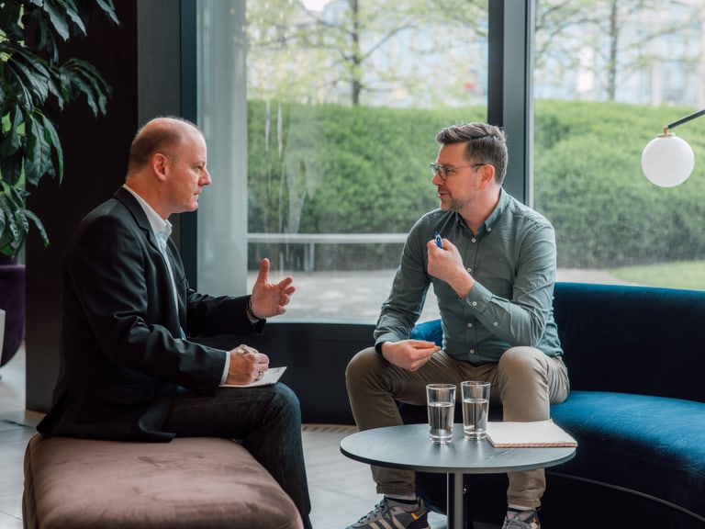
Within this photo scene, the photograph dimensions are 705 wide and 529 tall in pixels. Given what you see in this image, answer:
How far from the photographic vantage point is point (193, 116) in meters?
4.34

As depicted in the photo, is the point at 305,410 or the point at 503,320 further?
the point at 305,410

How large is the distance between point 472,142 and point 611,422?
0.98 m

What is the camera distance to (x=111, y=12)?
376cm

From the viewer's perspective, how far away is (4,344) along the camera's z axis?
18.3ft

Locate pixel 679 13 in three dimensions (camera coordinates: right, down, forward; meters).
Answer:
(1.38, -1.06, 3.91)

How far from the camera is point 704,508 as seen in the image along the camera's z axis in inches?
90.3

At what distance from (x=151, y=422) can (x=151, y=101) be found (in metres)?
2.30

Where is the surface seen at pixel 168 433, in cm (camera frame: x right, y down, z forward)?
(-45, 41, 226)

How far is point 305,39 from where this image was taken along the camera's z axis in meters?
4.38

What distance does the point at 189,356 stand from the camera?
7.33 feet

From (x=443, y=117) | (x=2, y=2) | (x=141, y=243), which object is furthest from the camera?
(x=443, y=117)

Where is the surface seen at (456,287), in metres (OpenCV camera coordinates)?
(0.30, 0.07, 2.69)

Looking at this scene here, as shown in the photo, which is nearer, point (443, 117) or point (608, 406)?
point (608, 406)

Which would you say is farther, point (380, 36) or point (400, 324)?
point (380, 36)

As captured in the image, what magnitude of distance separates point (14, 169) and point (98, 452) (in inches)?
70.9

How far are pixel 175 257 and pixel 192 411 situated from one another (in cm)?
49

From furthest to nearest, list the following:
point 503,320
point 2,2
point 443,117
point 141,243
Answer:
point 443,117 > point 2,2 > point 503,320 > point 141,243

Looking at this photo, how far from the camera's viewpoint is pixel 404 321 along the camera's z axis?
9.99 ft

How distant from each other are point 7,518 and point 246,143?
2.08m

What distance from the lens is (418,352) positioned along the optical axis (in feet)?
8.71

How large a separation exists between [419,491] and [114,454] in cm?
117

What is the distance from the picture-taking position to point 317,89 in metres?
4.39
